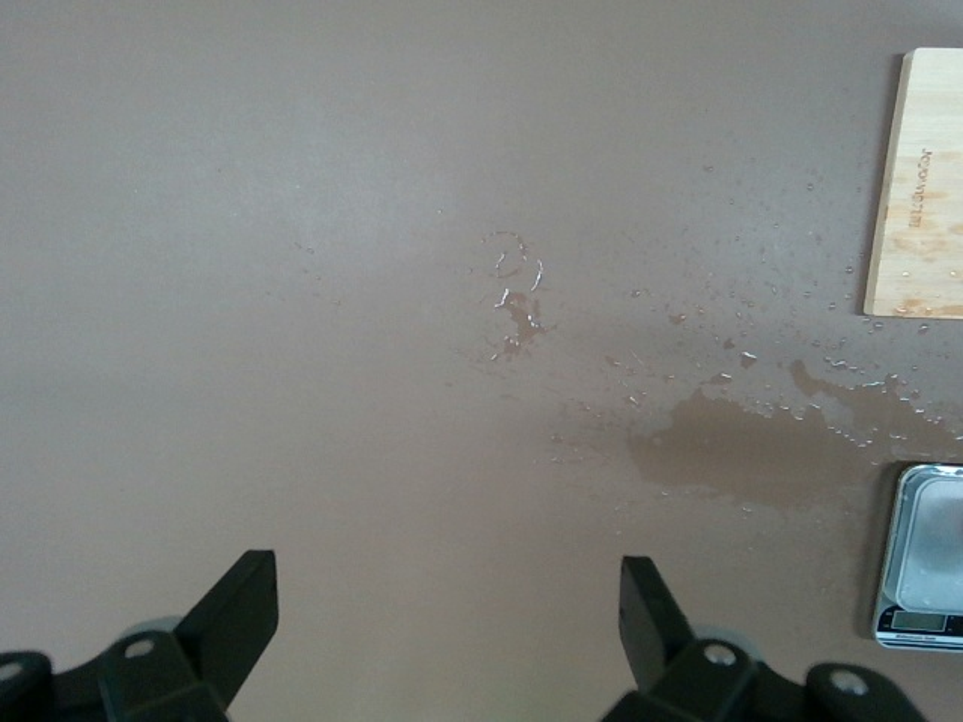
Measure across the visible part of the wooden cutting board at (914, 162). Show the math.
True span ~ 23.8 cm
Edges: (914, 51), (914, 316)
Span in the image = 316 - 51 = 265 px
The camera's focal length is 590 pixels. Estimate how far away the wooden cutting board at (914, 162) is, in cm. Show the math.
Depth = focal length * true span / span in the image = 590 * 23.8 / 265 = 53.0 cm
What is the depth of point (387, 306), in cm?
58.1
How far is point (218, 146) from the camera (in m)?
0.557
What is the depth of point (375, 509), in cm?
62.0
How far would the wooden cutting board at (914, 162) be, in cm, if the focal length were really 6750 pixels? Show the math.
Depth = focal length * true span / span in the image = 6750 * 23.8 / 265 = 606.2 cm
